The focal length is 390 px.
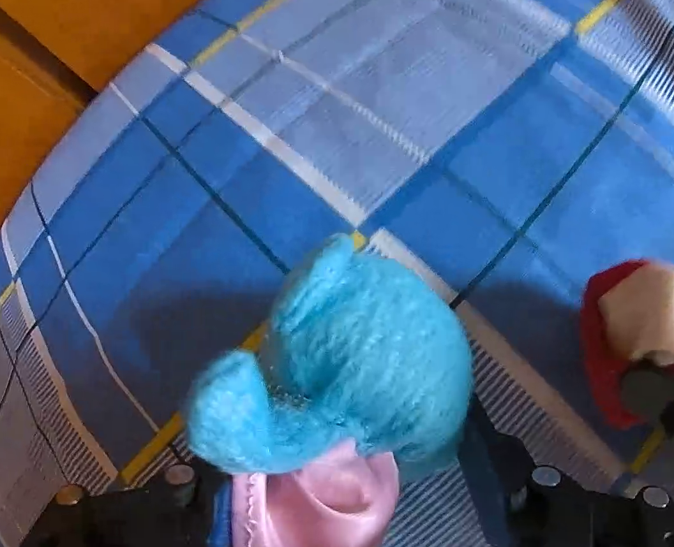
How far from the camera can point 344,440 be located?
88mm

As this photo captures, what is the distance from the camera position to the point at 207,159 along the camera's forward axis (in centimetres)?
18.1

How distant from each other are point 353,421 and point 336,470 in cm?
1.3

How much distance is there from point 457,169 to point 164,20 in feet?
0.82

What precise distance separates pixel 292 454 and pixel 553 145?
0.16 metres

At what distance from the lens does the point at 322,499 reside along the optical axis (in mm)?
84

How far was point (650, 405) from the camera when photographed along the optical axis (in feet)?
0.30

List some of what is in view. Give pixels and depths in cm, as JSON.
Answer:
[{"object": "red toy", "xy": [639, 322], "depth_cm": 9.0}, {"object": "blue plaid bed cover", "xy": [429, 118], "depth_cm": 16.4}]

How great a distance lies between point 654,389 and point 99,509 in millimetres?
156

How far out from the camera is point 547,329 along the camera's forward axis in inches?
5.29

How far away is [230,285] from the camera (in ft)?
0.53

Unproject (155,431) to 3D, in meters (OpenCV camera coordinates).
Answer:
(-0.083, 0.069, 0.153)

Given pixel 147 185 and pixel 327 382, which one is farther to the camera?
pixel 147 185

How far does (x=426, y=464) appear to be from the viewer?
98mm

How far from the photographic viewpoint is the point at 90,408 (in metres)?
0.16

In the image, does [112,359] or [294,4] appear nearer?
[112,359]

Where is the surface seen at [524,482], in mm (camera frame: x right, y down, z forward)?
(41, 45, 70)
